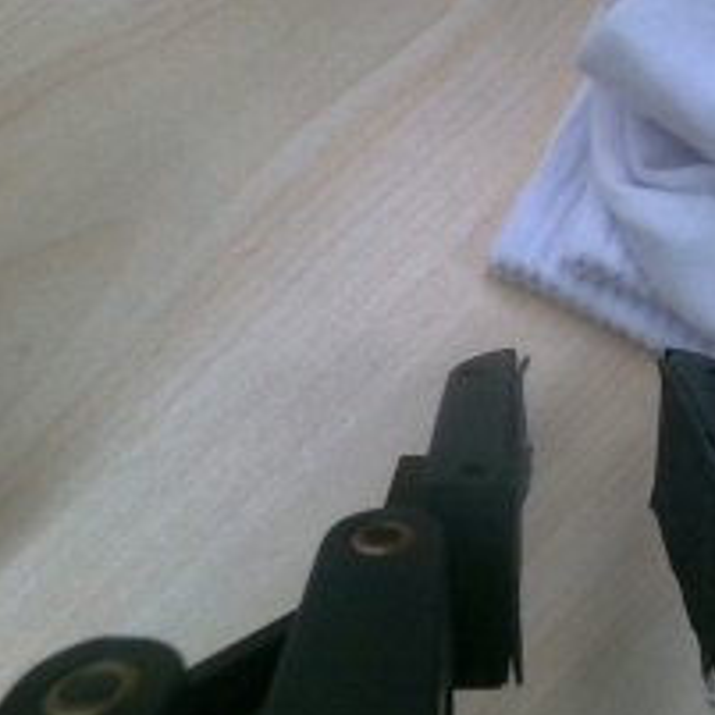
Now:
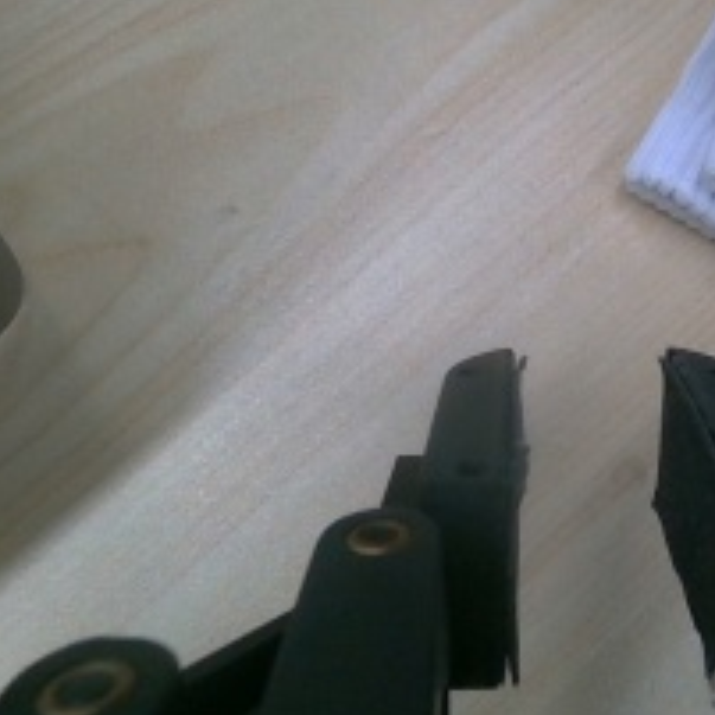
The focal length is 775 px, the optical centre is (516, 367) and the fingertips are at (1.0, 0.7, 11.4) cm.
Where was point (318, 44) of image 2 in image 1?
[117, 162]
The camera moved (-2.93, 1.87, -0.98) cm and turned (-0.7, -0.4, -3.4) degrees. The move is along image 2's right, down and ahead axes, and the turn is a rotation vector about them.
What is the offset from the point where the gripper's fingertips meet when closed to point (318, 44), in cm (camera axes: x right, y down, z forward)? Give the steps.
In image 1: (117, 162)
Lens distortion: small
Corrected for the turn = (117, 162) rotated by (0.7, 0.4, 3.4) degrees = (136, 129)
Disparity in x = 136 - 318 = -182 px
Pixels from centre = 136 - 516 = -380 px
Depth = (focal length × move right - pixels from centre × move ahead) / disparity = (775 × (-2.93) - (-380) × (-0.98)) / (-182) = (-2270.75 - 372.4) / (-182) = -2643.15 / (-182) = 14.5 cm
Right of the camera = (x - centre x) × depth / focal length = (318 - 516) × 14.5 / 775 = -3.7 cm
Down from the camera = (y - centre y) × depth / focal length = (44 - 367) × 14.5 / 775 = -6.0 cm
From the fingertips = (right, down, depth) - fingertips = (-3.7, -6.0, 14.5) - (1.0, 0.7, 11.4) = (-4.7, -6.7, 3.1) cm
Between the fingers? no
